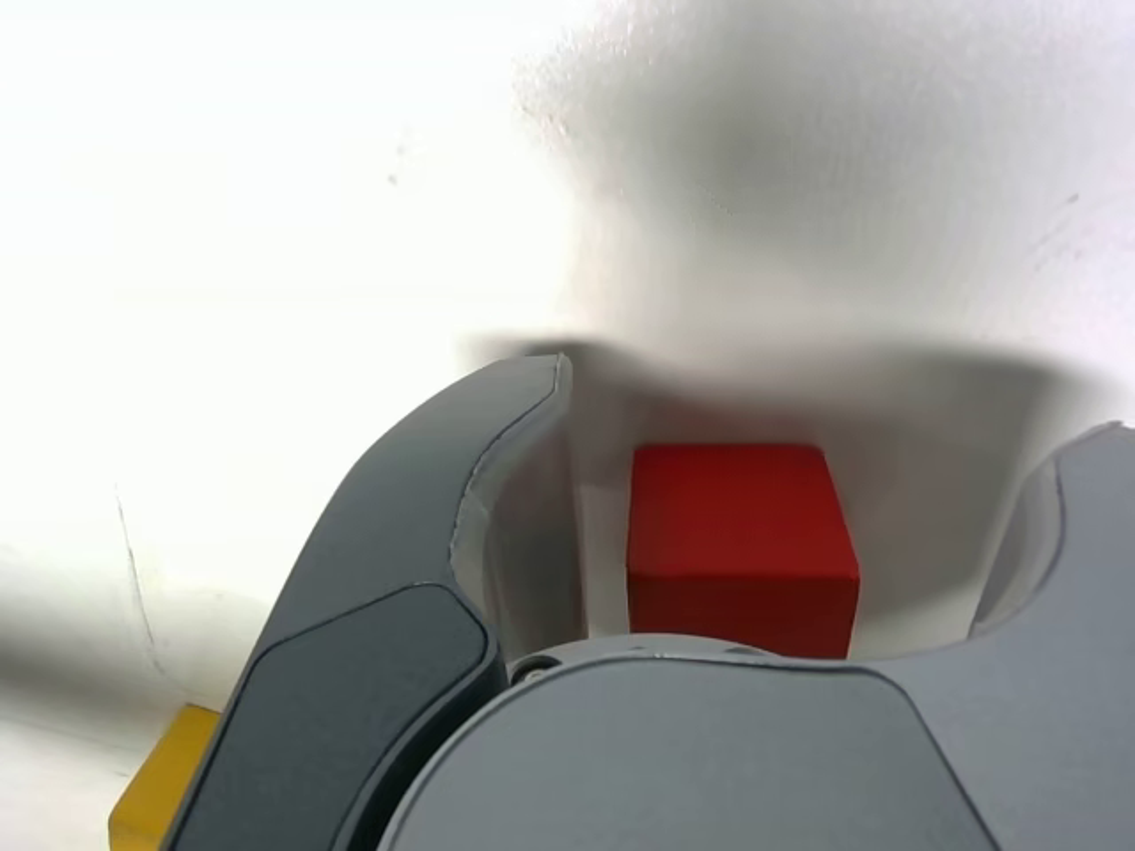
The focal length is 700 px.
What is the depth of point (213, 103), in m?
0.127
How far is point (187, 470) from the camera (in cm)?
17.9
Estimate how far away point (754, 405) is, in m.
0.146
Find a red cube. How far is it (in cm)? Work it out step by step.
Pixel: (738, 541)
Edge pixels: (628, 551), (852, 551)
Apparent size = 852 − 628 = 224 px
True size ≈ 3.9 cm
Distance from the camera = focal length × true size / apparent size = 700 × 3.9 / 224 = 12.2 cm
